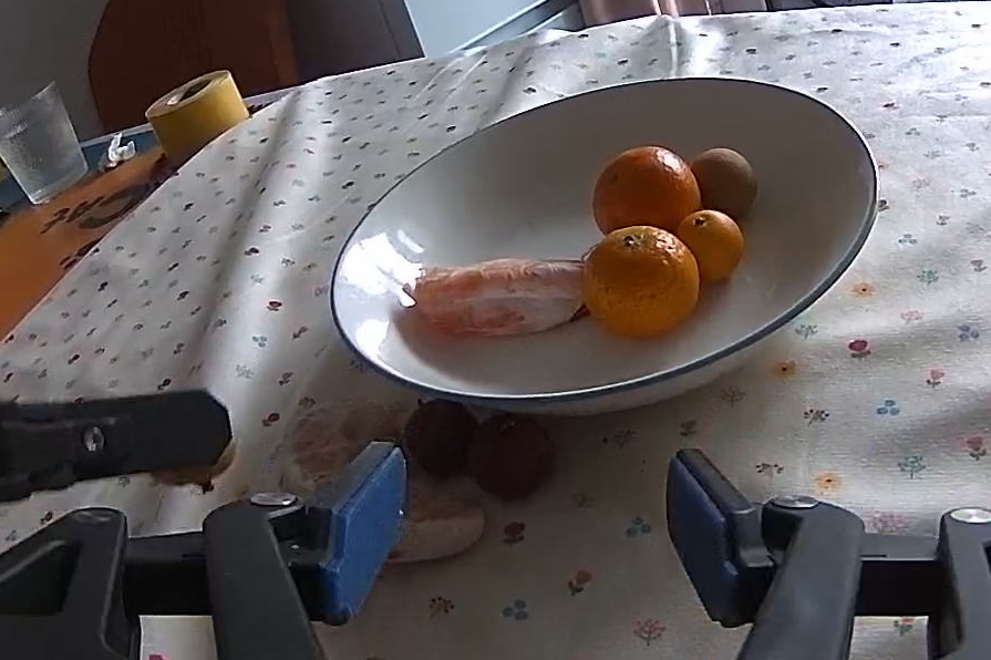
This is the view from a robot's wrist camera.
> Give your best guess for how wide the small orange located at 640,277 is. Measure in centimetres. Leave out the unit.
3.9
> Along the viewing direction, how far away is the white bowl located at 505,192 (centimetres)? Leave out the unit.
37.4
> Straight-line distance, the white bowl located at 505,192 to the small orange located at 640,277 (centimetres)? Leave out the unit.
12.3
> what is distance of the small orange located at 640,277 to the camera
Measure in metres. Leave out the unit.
0.266
